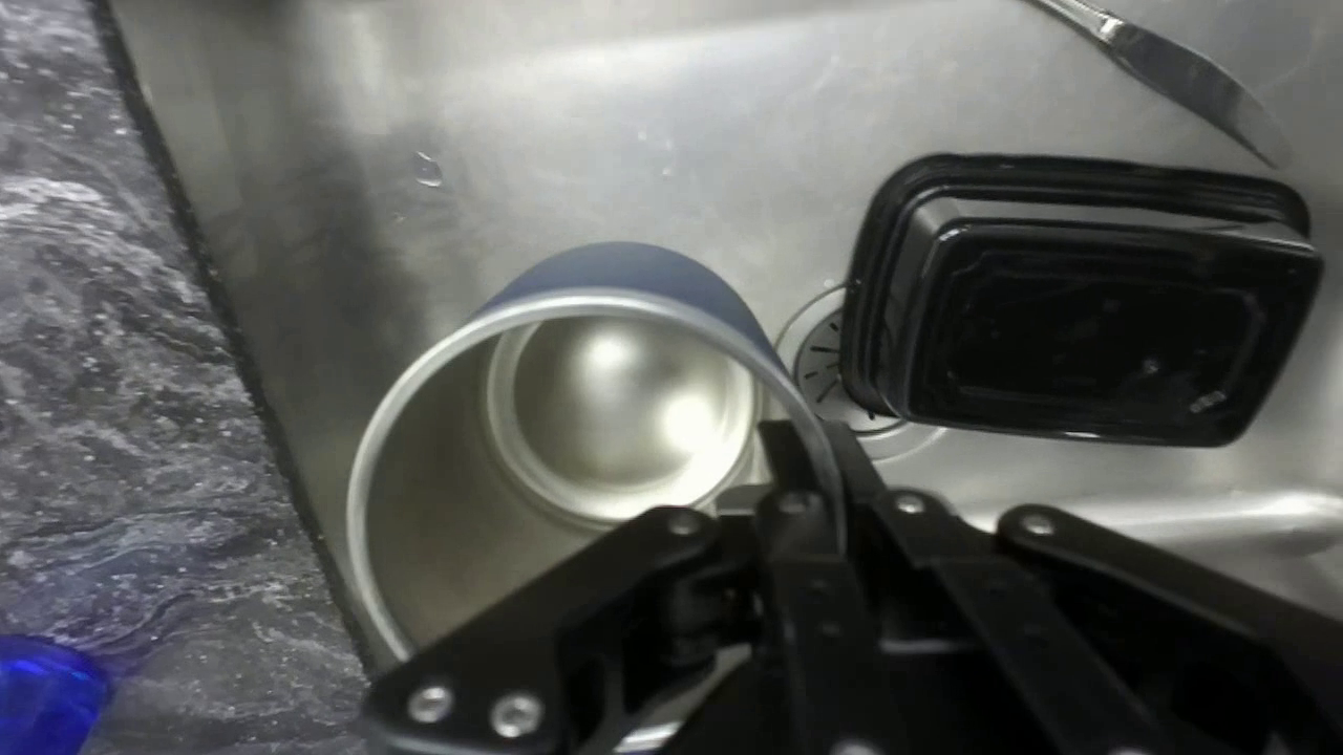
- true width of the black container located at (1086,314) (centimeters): 14
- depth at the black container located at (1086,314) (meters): 0.35
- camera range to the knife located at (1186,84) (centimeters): 36
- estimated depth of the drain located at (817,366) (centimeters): 43
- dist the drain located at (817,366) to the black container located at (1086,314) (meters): 0.14
